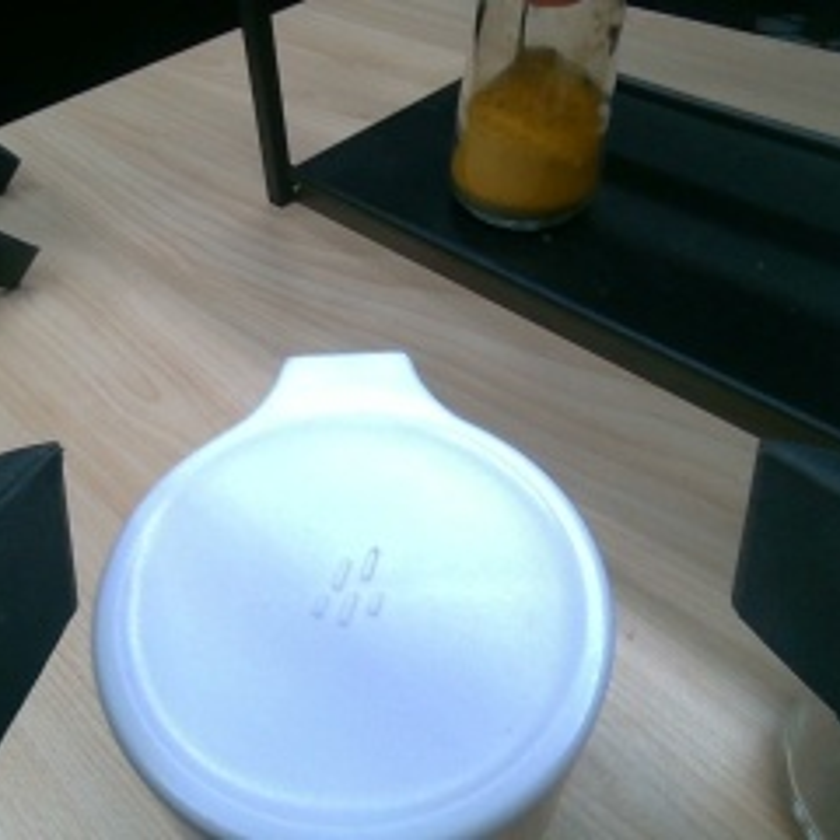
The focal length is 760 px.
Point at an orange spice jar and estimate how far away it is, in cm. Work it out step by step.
Location: (537, 78)
Edges: (464, 99), (606, 120)
Size in the image = sqrt((606 - 464)^2 + (120 - 99)^2) = 144 px
Real size: about 5.8 cm
Distance = focal length * real size / size in the image = 760 * 5.8 / 144 = 30.6 cm
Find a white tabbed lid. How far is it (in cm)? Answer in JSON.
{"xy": [351, 638], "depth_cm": 8.2}
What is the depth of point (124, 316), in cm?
33.3
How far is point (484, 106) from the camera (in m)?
0.305
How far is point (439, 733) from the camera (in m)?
0.075
